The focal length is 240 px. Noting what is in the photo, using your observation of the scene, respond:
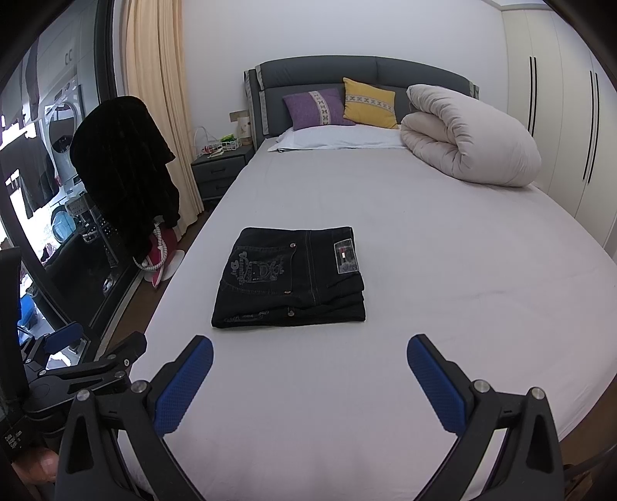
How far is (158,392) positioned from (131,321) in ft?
4.656

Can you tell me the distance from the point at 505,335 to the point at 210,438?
509mm

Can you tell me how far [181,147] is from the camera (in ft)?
4.923

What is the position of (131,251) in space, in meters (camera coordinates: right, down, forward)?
(-1.011, -0.092, 1.091)

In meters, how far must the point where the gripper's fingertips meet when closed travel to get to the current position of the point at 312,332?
0.251

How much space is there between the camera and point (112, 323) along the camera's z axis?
3.401 feet

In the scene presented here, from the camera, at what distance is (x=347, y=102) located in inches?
55.39

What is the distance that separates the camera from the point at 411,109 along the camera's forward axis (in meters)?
1.192

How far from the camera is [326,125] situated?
1.409 metres

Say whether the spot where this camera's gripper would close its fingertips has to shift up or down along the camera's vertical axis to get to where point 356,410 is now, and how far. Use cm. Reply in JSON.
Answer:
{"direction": "down", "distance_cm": 15.0}

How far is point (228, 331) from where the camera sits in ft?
1.242

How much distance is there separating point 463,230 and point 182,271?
0.756 metres

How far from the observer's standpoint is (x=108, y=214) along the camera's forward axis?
0.929 metres

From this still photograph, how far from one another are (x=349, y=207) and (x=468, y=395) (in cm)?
67.0

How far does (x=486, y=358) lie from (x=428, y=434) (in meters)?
0.168

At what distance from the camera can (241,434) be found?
0.807 feet

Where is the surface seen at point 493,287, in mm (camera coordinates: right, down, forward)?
(406, 43, 406)

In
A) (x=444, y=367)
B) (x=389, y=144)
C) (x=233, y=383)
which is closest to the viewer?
(x=444, y=367)

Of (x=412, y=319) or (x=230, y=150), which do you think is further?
(x=230, y=150)

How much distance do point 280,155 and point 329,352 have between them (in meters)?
1.168

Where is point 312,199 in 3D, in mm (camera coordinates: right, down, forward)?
(15, -220, 744)

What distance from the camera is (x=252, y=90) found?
1.518 meters

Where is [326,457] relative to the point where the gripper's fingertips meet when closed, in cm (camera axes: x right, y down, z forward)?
(2.1, 19.4, 9.2)

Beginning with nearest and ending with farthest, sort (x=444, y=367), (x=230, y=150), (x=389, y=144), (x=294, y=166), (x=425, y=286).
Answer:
(x=444, y=367) → (x=425, y=286) → (x=294, y=166) → (x=389, y=144) → (x=230, y=150)

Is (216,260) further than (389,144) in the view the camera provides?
No

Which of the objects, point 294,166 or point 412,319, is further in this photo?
point 294,166

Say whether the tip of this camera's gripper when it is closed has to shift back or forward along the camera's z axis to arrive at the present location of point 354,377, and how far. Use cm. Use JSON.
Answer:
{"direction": "forward", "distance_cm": 17.7}
